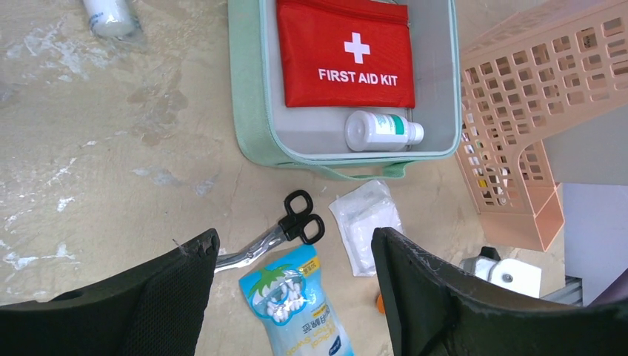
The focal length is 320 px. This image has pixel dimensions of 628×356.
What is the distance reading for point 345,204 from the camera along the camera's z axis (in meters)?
0.389

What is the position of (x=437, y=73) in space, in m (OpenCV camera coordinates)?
(0.149, -0.136, 0.398)

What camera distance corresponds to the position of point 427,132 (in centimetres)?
41.2

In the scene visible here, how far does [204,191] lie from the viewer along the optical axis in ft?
0.995

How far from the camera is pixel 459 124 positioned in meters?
0.380

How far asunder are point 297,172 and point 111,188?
177 millimetres

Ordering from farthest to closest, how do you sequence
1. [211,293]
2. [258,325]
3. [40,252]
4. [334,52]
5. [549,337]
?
[334,52] > [258,325] > [211,293] > [40,252] > [549,337]

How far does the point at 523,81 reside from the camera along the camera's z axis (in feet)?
1.244

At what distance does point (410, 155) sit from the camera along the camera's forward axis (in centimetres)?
33.7

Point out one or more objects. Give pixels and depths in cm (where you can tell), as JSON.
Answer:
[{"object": "blue cotton swab bag", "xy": [296, 311], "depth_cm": 33.2}, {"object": "kit", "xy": [248, 89], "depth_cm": 27.7}, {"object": "white roll", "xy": [111, 16], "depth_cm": 24.3}, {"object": "white bottle", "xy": [381, 130], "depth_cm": 35.2}, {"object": "gauze packet", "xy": [366, 226]}]

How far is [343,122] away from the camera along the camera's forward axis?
37.9cm

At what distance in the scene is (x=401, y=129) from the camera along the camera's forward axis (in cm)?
37.0

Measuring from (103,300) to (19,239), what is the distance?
24.0 centimetres

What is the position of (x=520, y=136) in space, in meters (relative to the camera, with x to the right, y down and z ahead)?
(0.267, -0.058, 0.417)

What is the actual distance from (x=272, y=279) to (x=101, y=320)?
0.268m

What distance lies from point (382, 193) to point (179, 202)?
24.7 cm

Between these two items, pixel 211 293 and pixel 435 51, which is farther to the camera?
pixel 435 51

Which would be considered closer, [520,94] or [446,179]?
[520,94]
